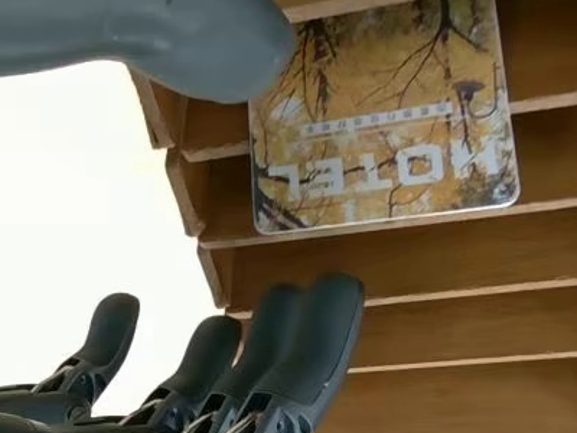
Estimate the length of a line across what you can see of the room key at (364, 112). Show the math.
True size ≈ 5.3 cm
Edge pixels: (250, 127), (507, 95)
Size in the image = √((507 − 250)² + (127 − 95)²) = 259 px
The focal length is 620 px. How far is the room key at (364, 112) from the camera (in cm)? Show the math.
Distance from the camera = focal length × true size / size in the image = 620 × 5.3 / 259 = 12.7 cm
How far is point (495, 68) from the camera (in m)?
0.127
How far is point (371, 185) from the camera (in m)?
0.130
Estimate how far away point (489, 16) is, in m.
0.129
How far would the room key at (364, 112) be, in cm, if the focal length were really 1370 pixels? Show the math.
Distance from the camera = focal length × true size / size in the image = 1370 × 5.3 / 259 = 28.0 cm
